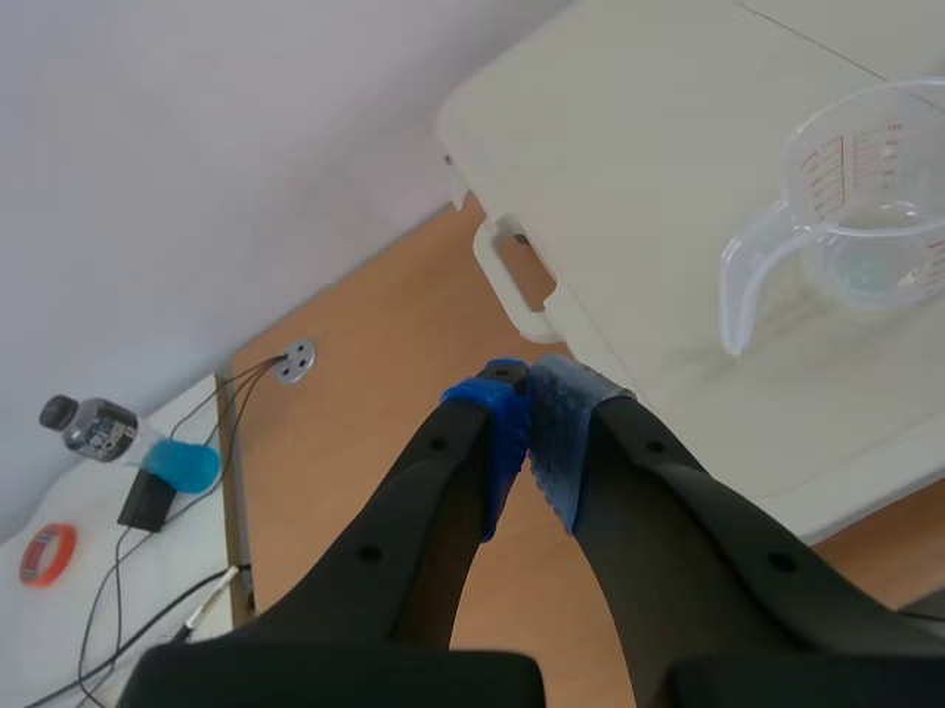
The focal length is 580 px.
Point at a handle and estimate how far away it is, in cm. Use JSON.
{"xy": [529, 323], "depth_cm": 43.2}
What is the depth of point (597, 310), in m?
0.396
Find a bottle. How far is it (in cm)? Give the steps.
Position in the image: (104, 431)
Opposite edges: (46, 405), (212, 481)
Size in pixels = sqrt((212 - 46)**2 + (481 - 405)**2) = 183 px
Physical size ~ 22.3 cm
Depth = focal length * physical size / size in pixels = 580 * 22.3 / 183 = 70.7 cm
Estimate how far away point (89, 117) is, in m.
0.630
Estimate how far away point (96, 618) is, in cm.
76.6
